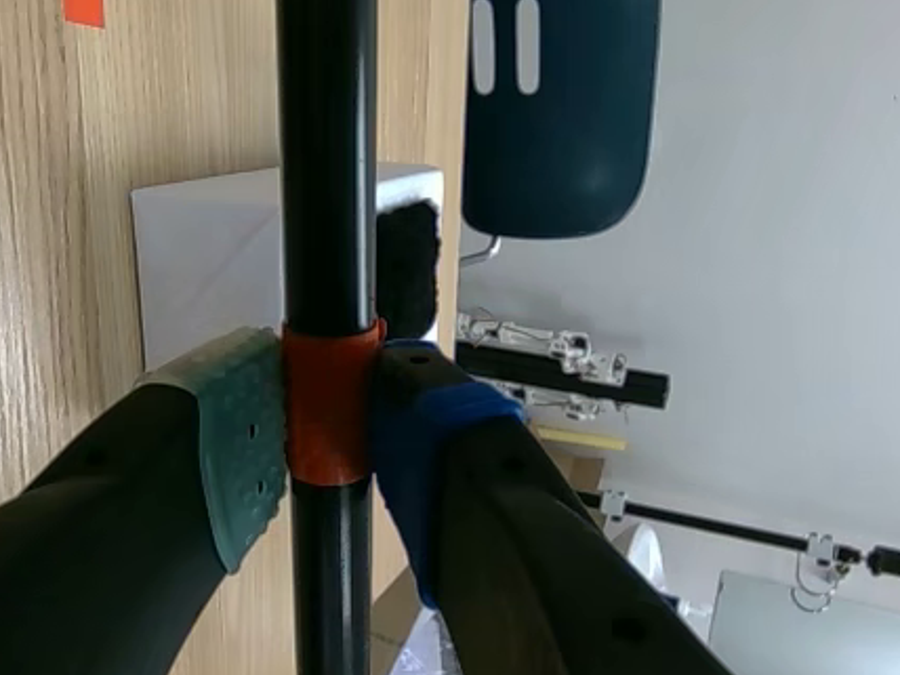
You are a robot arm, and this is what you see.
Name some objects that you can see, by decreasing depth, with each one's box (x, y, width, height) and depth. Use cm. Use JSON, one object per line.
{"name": "black metal rod", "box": [454, 341, 217, 69], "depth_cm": 185.6}
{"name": "white plastic part", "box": [599, 488, 28, 55], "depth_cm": 121.3}

